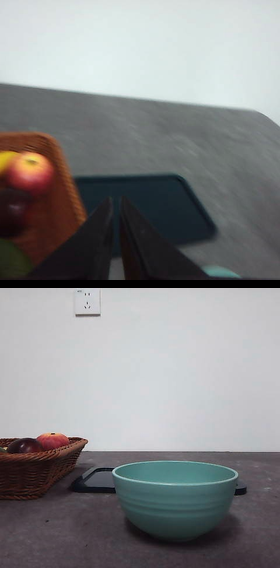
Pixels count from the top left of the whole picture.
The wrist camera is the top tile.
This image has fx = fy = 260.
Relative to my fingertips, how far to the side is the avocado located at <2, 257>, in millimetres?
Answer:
Left 126 millimetres
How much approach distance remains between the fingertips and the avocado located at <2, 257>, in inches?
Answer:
Approximately 4.8 inches
